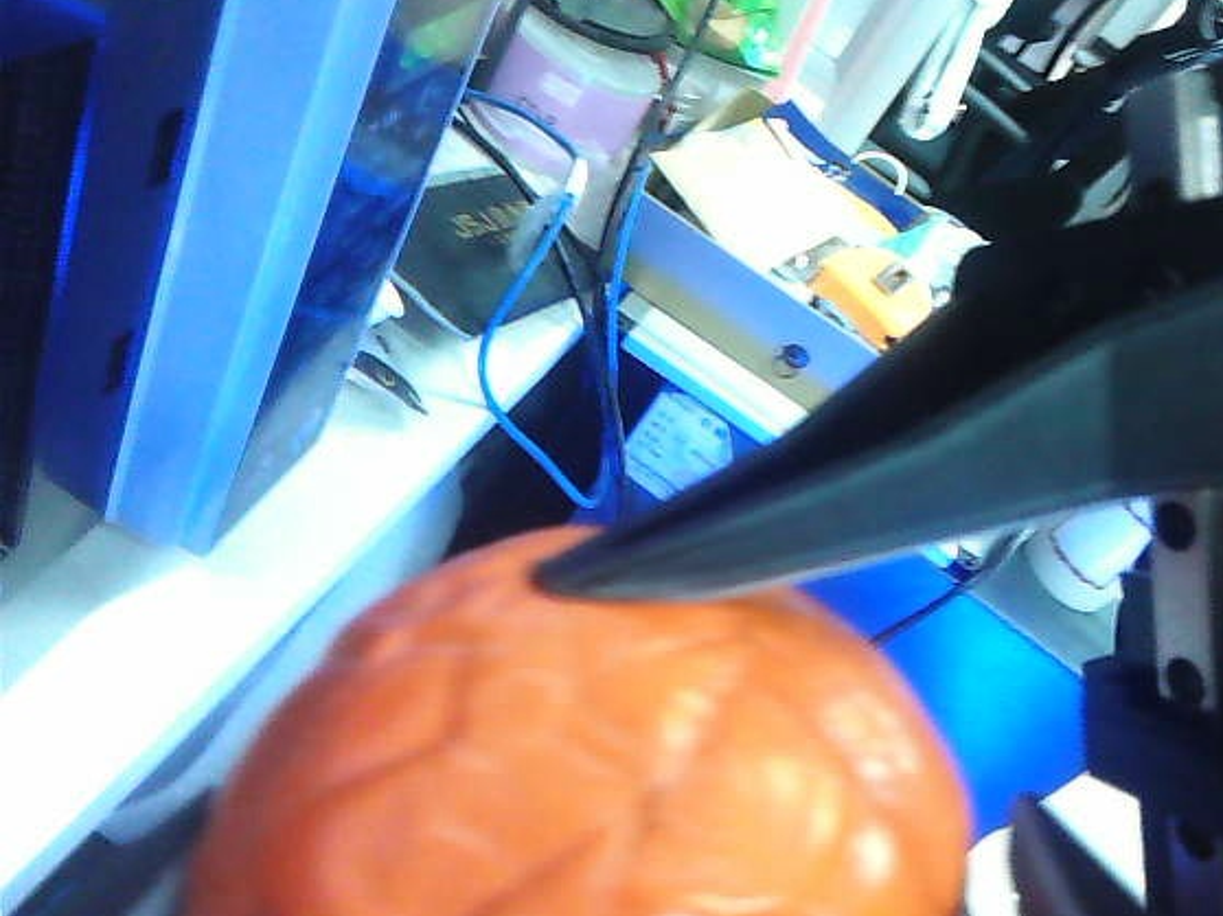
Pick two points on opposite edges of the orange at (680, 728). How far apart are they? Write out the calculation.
Real size ≈ 5.9 cm
Opposite edges: (264, 728), (934, 728)
Size in the image = 934 − 264 = 670 px
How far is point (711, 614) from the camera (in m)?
0.089
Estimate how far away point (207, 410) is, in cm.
32.1
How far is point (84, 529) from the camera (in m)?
0.354
